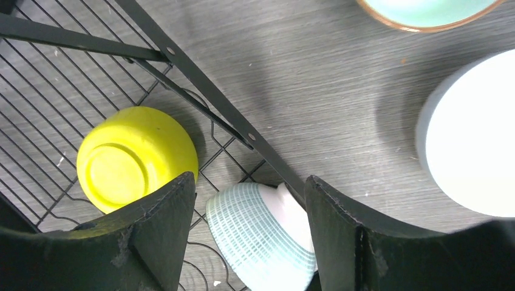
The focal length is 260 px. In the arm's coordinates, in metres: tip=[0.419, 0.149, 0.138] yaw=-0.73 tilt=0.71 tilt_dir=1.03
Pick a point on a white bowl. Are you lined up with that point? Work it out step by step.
White bowl: at (466, 127)
Where the gripper would land if it went straight down: (271, 145)
Offset right in the image ≈ 0.142 m
Offset up in the image ≈ 0.027 m
Image right, in the arm's axes = (cos(yaw), sin(yaw)) = (cos(-0.73), sin(-0.73)) = (0.745, -0.667)
Image up, in the arm's axes = (-sin(yaw), cos(yaw)) = (0.667, 0.745)
Move = offset right × image right + offset up × image up = 0.142 × (0.745, -0.667) + 0.027 × (0.667, 0.745) = (0.124, -0.075) m
Goal = tip + move = (0.419, 0.149) + (0.124, -0.075) = (0.543, 0.074) m
Length of the move = √(0.124² + (-0.075)²) = 0.145 m
Lined up (within 0.02 m)? 0.145 ≥ 0.02, so no
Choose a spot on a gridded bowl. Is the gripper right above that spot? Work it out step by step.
Gridded bowl: at (258, 222)
Where the gripper would land if it went straight down: (271, 145)
Offset right in the image ≈ 0.000 m
Offset up in the image ≈ -0.040 m
Image right, in the arm's axes = (cos(yaw), sin(yaw)) = (cos(-0.73), sin(-0.73)) = (0.745, -0.667)
Image up, in the arm's axes = (-sin(yaw), cos(yaw)) = (0.667, 0.745)
Move = offset right × image right + offset up × image up = 0.000 × (0.745, -0.667) + (-0.040) × (0.667, 0.745) = (-0.027, -0.030) m
Goal = tip + move = (0.419, 0.149) + (-0.027, -0.030) = (0.392, 0.119) m
Length of the move = √((-0.027)² + (-0.030)²) = 0.040 m
Lined up (within 0.02 m)? 0.040 ≥ 0.02, so no
